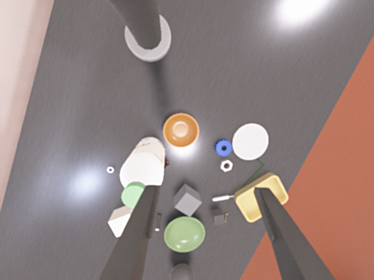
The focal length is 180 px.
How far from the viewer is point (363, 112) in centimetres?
115.1

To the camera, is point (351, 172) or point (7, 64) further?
point (351, 172)

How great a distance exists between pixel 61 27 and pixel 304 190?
1.503 m

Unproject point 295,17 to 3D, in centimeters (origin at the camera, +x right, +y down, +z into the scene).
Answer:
(23.8, -27.0, 38.8)

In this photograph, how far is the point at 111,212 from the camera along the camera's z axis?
0.441m

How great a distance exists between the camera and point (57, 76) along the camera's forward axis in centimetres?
36.5

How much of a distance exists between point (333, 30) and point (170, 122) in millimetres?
427

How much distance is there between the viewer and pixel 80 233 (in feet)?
1.460

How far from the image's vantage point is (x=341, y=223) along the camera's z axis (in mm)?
1328

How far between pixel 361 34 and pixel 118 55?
1.828ft

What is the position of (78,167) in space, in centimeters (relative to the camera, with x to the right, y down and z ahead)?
(-25.1, 6.5, 40.9)

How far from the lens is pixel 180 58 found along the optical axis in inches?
15.03

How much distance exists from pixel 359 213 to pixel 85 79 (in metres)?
1.906

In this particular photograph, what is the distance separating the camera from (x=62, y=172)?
40.8 cm

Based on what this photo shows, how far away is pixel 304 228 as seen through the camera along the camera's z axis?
1302mm

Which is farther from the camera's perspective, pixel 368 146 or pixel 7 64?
pixel 368 146

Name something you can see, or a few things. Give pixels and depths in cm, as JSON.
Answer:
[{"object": "hex key", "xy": [255, 172], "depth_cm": 45.7}, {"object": "bowl", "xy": [180, 131], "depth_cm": 41.1}, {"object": "block", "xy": [187, 200], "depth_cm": 40.6}, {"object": "bottle", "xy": [142, 169], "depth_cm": 25.0}, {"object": "gear", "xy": [224, 150], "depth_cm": 42.3}, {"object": "coaster", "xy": [250, 141], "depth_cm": 43.5}]
